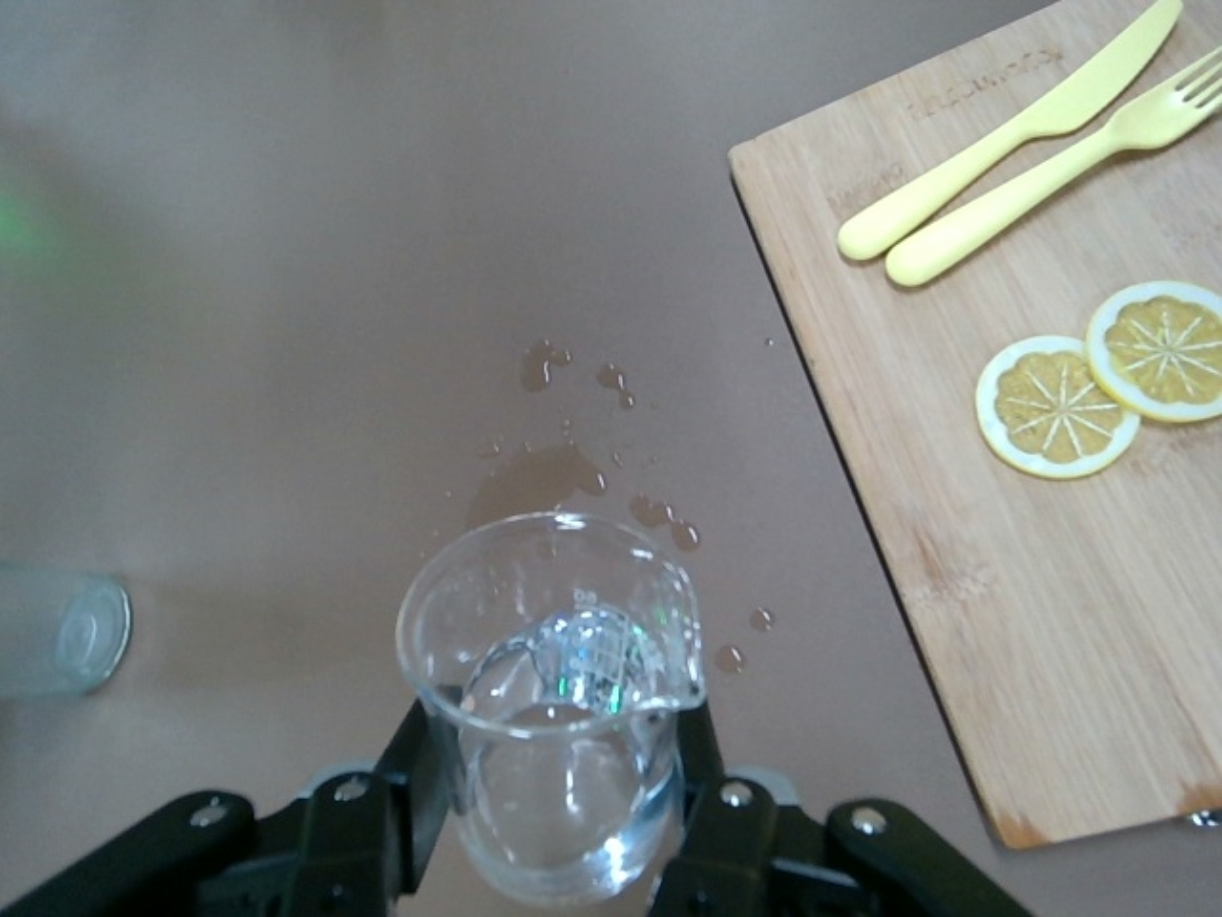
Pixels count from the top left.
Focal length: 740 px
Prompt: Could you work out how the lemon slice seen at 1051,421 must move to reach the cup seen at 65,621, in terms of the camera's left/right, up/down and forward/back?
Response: 18.6 inches to the left, then 4.1 inches down, then 4.4 inches forward

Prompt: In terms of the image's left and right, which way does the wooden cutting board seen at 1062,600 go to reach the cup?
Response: left

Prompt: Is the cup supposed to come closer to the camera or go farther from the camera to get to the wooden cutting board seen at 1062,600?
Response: closer

